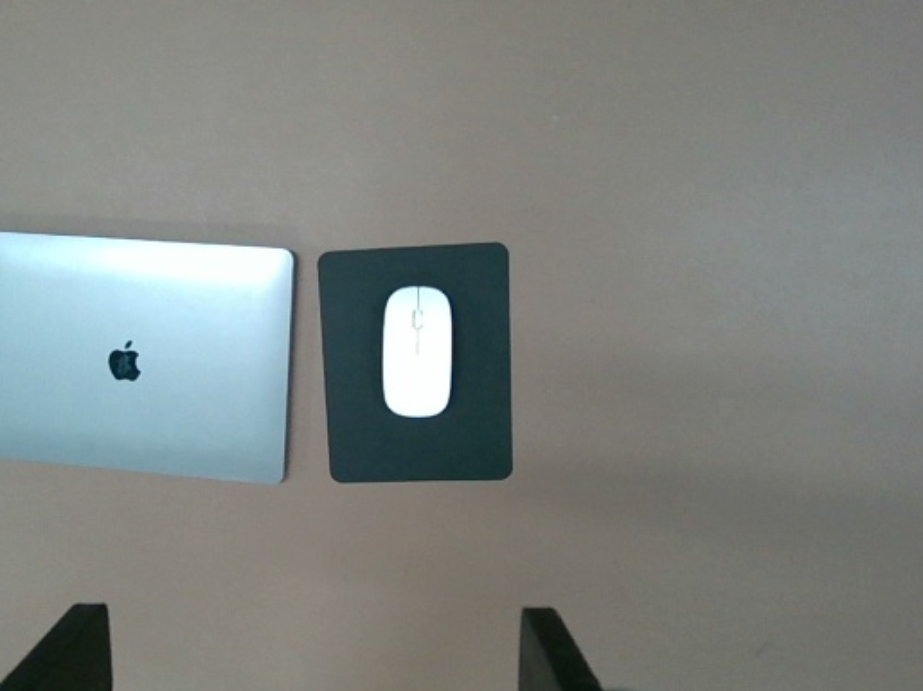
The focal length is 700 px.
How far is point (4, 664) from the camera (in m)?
0.703
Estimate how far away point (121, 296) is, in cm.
62.3
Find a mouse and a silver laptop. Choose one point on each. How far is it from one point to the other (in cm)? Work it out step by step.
Mouse: pixel (418, 310), depth ≈ 59.1 cm
Silver laptop: pixel (134, 355), depth ≈ 63.0 cm
Offset in the image plane ≈ 25.6 cm
Depth offset = 63.0 − 59.1 = 3.9 cm
Distance = √(offset in the image plane² + depth offset²) = √(25.6² + 3.9²) = 25.9 cm
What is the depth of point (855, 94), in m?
0.553
